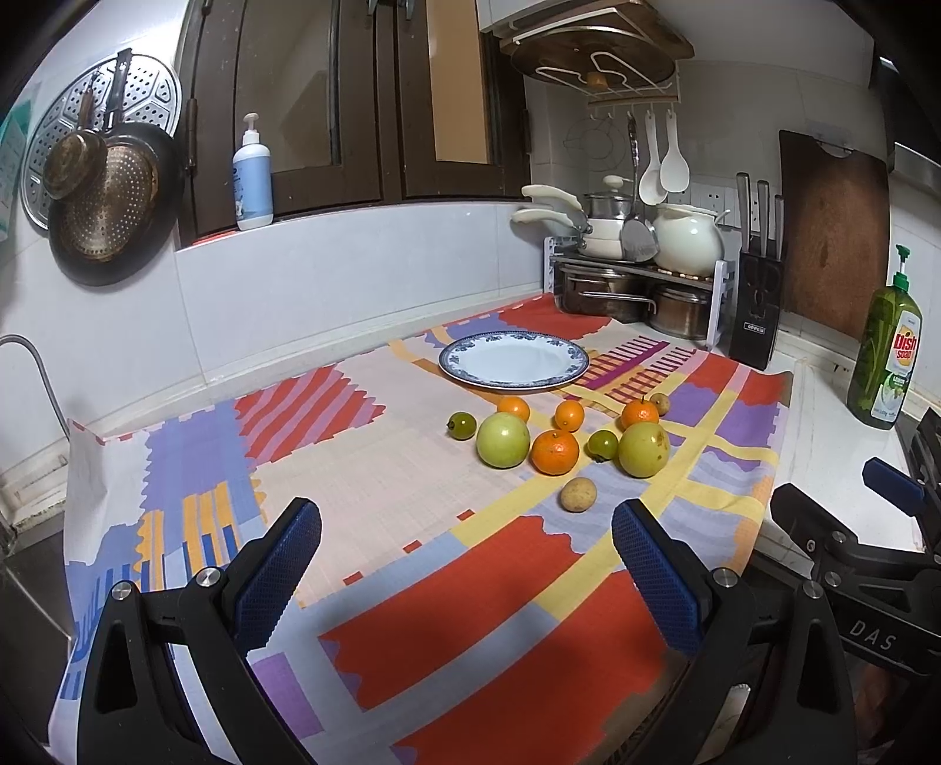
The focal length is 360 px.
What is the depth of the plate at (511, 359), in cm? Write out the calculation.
Real size: about 22.0 cm
Edges: (439, 360), (589, 360)
Size in pixels = 589 - 439 = 150 px
Depth = focal length * real size / size in pixels = 360 * 22.0 / 150 = 52.8 cm
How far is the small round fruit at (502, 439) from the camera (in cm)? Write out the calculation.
Real size: about 4.9 cm
Edges: (502, 412), (502, 468)
Size in pixels = 468 - 412 = 56 px
Depth = focal length * real size / size in pixels = 360 * 4.9 / 56 = 31.5 cm
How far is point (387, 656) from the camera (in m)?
0.169
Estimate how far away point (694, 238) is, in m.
0.490
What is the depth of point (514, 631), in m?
0.182
